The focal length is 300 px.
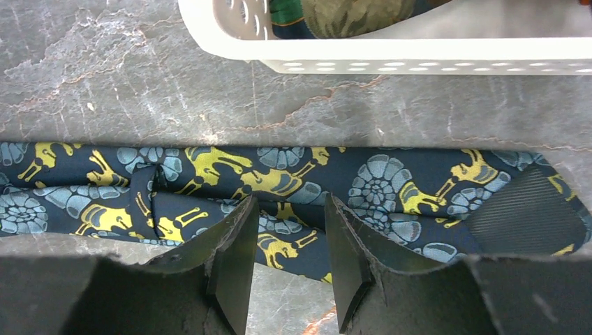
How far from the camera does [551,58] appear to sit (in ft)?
0.267

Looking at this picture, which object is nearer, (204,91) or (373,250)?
(373,250)

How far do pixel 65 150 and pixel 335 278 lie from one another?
0.585ft

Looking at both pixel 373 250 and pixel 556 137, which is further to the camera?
pixel 556 137

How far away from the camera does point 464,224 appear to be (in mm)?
168

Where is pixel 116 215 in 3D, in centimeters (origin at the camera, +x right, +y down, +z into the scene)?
(-10.2, 2.7, 17.3)

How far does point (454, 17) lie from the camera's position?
6.16 inches

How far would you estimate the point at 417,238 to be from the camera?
0.553ft

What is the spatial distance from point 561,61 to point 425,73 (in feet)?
0.227

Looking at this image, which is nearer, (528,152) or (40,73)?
(528,152)

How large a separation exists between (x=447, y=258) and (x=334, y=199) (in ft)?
0.270

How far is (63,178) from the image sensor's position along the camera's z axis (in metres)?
0.185

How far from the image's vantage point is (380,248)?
0.085 meters

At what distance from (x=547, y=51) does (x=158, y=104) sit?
18.1 centimetres

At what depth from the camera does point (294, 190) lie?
0.576ft

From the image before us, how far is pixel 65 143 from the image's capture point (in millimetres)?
188

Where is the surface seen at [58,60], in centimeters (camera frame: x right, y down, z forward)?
(-14.5, -6.7, 18.5)

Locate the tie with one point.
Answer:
[293,178]
